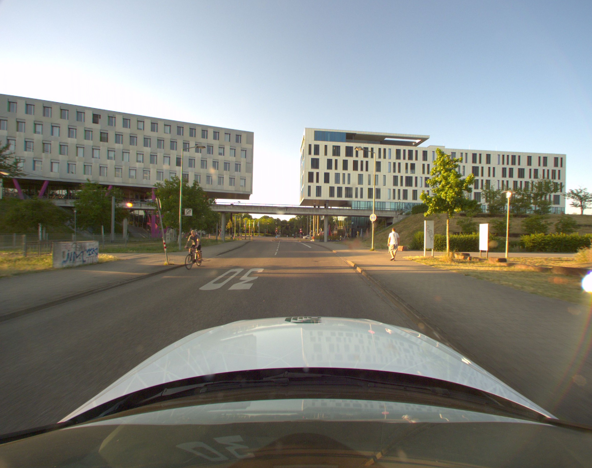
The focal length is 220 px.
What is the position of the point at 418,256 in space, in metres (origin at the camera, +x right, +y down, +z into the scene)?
(6.95, 1.39, 12.97)

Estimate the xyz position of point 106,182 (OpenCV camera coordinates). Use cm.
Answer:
(-4251, -1089, 4855)

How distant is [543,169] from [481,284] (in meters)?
85.1

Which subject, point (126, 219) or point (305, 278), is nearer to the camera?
point (305, 278)

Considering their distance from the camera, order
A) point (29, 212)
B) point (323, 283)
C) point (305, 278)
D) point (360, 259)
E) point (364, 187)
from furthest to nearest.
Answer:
point (364, 187)
point (29, 212)
point (360, 259)
point (305, 278)
point (323, 283)

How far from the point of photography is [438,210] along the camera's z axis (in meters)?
11.5

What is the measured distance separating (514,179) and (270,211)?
67534 millimetres

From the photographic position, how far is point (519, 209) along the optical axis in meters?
35.6

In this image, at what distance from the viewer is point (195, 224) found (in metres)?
23.9

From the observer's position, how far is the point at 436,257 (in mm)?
12478

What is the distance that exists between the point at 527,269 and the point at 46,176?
238 feet

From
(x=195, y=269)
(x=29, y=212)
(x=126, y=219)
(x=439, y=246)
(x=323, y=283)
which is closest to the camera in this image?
(x=323, y=283)

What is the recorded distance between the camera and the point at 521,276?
7184mm

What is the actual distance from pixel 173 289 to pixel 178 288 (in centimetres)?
19

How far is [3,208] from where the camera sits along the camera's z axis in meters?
31.1

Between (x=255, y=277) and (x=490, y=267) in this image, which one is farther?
(x=490, y=267)

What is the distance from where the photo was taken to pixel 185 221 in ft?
75.7

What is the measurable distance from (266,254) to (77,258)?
10.3m

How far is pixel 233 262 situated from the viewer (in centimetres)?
1254

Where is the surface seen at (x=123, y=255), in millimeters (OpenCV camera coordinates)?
(-11125, 1443, 13943)

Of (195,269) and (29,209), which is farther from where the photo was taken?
(29,209)

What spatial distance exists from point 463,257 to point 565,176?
275 feet

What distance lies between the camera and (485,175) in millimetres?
59688
